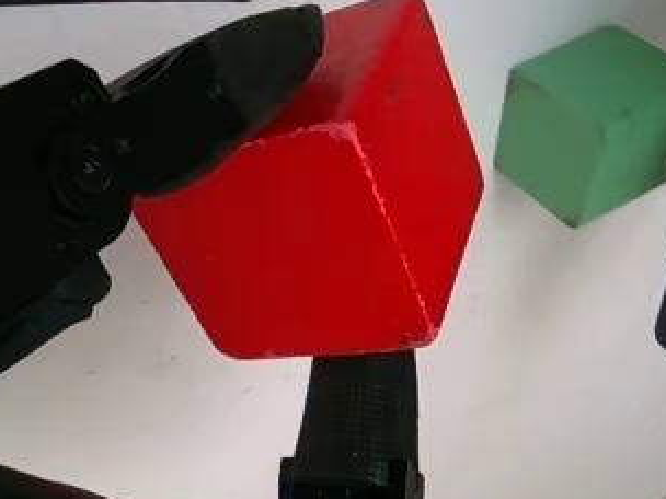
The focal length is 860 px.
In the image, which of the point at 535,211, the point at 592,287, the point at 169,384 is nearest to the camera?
the point at 169,384

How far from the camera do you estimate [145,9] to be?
23.0 cm

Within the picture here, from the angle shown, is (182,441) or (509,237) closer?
(182,441)

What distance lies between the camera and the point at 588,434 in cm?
64.9

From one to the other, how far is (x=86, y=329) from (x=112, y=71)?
0.311ft

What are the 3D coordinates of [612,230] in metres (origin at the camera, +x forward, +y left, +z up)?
(0.463, -0.139, 0.008)

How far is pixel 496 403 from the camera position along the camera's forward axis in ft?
1.715

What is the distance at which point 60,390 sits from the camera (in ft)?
0.974

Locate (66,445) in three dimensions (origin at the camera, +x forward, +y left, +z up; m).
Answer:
(0.316, 0.102, -0.075)

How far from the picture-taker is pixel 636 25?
36.3cm

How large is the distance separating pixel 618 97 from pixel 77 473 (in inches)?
9.60

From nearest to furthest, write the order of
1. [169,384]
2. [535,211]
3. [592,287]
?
[169,384] < [535,211] < [592,287]

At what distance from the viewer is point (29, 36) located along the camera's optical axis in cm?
21.4

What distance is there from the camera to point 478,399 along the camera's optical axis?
1.653 ft

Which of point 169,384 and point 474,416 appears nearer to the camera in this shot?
point 169,384

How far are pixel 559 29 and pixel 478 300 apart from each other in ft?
0.461

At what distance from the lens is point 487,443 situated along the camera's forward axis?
0.555 meters

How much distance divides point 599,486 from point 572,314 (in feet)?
1.024

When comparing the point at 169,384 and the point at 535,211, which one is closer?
the point at 169,384

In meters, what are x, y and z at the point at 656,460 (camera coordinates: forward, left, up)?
(0.797, -0.286, -0.190)

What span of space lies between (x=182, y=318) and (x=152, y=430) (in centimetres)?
6.0

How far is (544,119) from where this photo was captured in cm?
33.1

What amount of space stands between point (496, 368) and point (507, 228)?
0.116 meters
